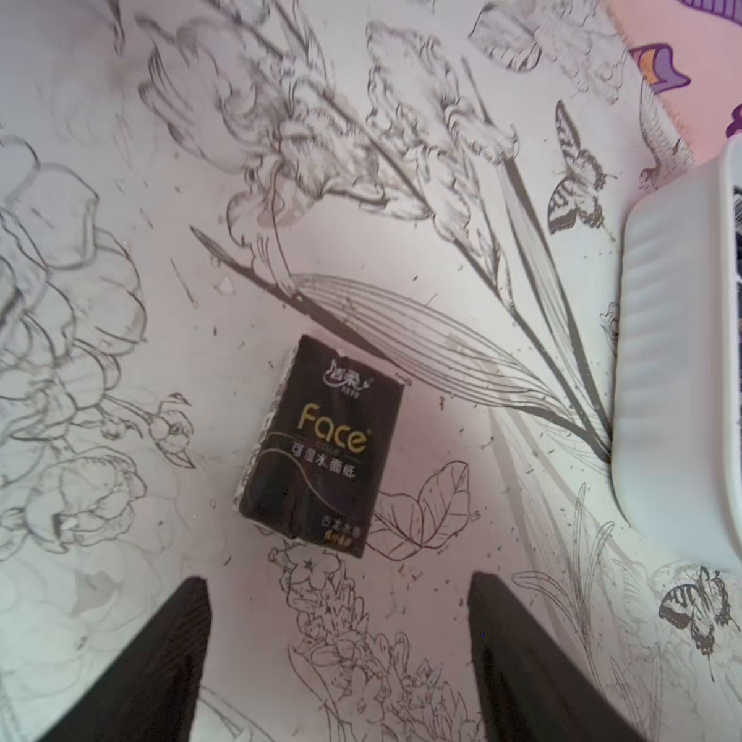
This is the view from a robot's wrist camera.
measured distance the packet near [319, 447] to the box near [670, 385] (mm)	199
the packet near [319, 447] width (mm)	46
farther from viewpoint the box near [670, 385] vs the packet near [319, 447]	box
